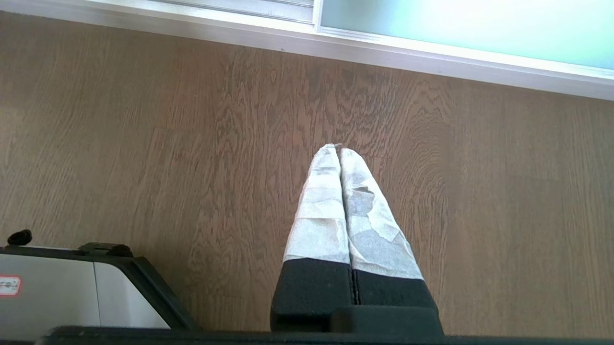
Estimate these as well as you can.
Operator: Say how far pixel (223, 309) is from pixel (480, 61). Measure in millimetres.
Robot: 722 mm
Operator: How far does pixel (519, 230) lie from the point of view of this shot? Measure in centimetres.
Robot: 63.9 cm
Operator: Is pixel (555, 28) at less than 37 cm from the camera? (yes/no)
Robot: no
